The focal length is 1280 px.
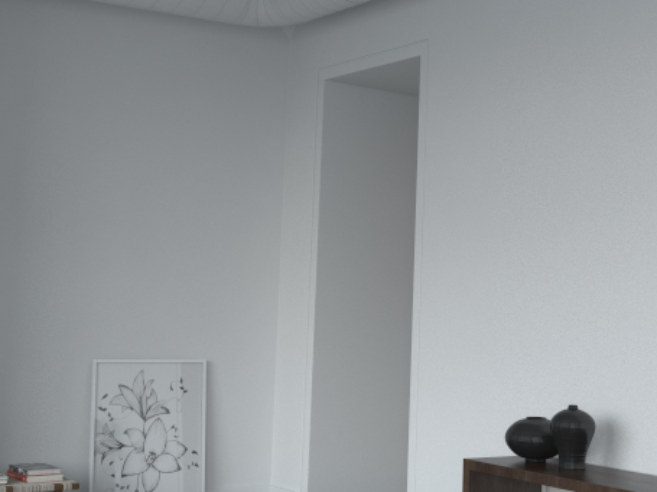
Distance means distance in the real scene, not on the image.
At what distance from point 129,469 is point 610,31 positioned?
11.3 feet

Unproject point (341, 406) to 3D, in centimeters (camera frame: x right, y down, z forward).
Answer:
(8, 87, 710)

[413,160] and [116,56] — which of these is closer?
[116,56]

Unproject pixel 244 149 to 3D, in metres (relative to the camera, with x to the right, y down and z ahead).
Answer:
(-0.47, -0.55, 7.27)

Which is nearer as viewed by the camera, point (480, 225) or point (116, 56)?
point (480, 225)

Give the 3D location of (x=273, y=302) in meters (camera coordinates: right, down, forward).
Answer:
(-0.31, 0.32, 7.35)

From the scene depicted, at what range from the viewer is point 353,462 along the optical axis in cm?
713

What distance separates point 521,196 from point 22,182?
2.64 meters

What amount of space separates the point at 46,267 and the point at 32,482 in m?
1.13

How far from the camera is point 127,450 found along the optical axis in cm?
683

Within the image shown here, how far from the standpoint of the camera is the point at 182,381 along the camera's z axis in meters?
7.02

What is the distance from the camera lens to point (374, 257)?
722 cm

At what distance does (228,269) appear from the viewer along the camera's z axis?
7212mm

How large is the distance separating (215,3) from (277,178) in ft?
3.79

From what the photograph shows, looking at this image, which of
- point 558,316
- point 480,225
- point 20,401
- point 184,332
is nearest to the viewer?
point 558,316

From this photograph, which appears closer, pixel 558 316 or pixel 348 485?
pixel 558 316

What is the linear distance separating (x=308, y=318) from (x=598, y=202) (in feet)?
7.82

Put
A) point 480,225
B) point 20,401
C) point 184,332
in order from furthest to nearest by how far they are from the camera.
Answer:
point 184,332 > point 20,401 > point 480,225

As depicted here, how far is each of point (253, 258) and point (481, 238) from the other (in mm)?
1896

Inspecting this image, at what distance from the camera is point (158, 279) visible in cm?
700

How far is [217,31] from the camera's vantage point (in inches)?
283

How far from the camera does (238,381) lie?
7230 millimetres

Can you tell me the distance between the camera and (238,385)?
7.23 meters
